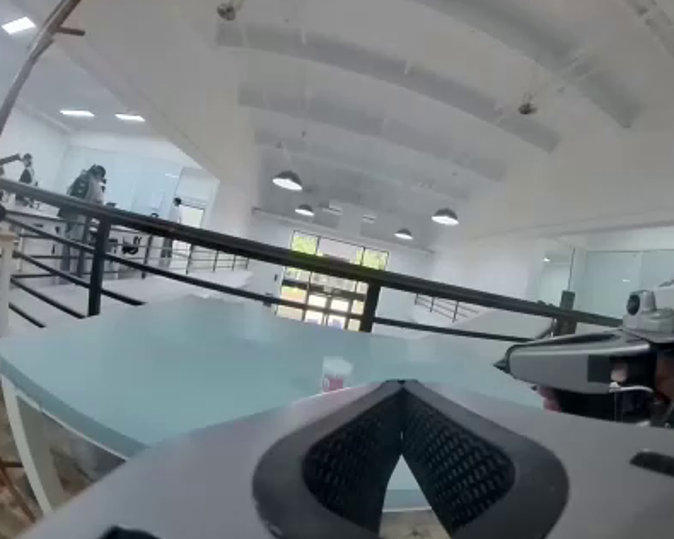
Query: What's the camera depth reading for the spot at pixel [459, 466]? (Unit: feet)
Result: 0.2 feet.
Query: Who's farther from the camera here, the spot at pixel [333, 229] or the spot at pixel [499, 75]?
Result: The spot at pixel [333, 229].
Query: Estimate the camera's range to the spot at pixel [500, 275]. (Unit: feet)
Result: 14.2 feet.
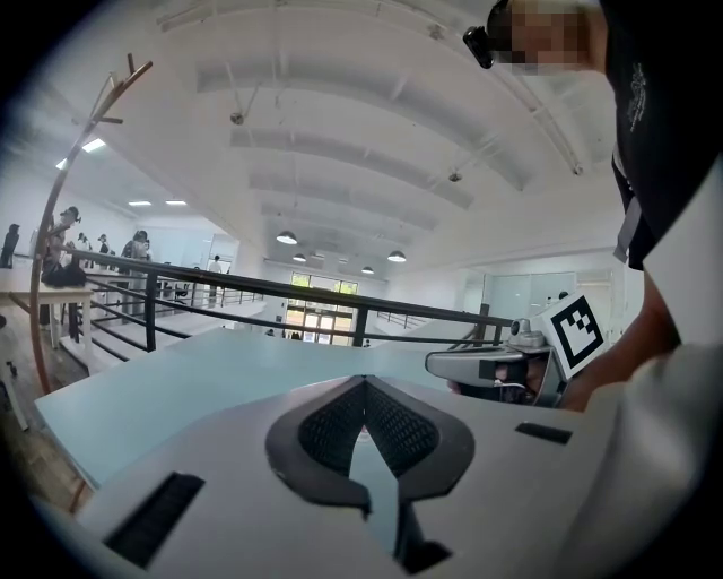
Query: What's the camera depth reading for the spot at pixel [253, 184]? (Unit: feet)
Result: 12.3 feet.
Query: Who's farther from the camera here, the spot at pixel [288, 143] or the spot at pixel [345, 257]?
Result: The spot at pixel [345, 257].
Query: Estimate the camera's range to the spot at pixel [241, 192]. (Unit: feet)
Result: 11.5 feet.
